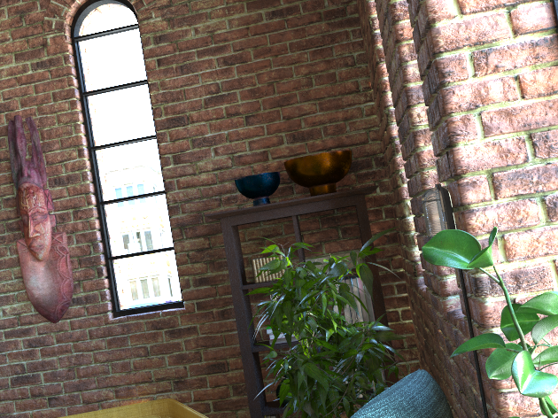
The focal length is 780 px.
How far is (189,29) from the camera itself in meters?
4.12

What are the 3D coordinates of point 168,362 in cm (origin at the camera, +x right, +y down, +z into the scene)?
(-58, 81, 409)

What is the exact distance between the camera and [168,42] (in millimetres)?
4137

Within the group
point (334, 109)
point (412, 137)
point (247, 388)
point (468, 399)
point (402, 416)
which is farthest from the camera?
point (334, 109)

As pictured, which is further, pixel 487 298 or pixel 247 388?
pixel 247 388

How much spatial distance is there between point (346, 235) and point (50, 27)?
77.3 inches

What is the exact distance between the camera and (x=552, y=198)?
167cm

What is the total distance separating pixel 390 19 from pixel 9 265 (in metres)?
2.65

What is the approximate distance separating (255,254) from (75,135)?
3.87ft

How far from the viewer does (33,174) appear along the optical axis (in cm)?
407

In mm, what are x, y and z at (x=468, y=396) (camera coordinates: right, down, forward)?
(503, 502, 2165)

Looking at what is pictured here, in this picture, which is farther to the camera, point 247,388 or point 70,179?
point 70,179

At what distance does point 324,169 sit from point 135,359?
1.45m

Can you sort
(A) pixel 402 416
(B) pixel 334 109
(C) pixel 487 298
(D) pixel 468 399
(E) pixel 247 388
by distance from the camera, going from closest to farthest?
1. (C) pixel 487 298
2. (A) pixel 402 416
3. (D) pixel 468 399
4. (E) pixel 247 388
5. (B) pixel 334 109

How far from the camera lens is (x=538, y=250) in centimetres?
167

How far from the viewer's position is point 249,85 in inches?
161

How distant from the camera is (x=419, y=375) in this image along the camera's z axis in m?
2.12

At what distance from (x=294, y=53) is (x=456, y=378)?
219 centimetres

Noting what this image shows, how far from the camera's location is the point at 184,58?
4116 millimetres

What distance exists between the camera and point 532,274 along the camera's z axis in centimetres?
167

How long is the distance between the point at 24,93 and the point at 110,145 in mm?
558

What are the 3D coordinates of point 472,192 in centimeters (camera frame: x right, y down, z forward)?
(40, -3, 169)

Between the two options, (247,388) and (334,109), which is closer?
(247,388)
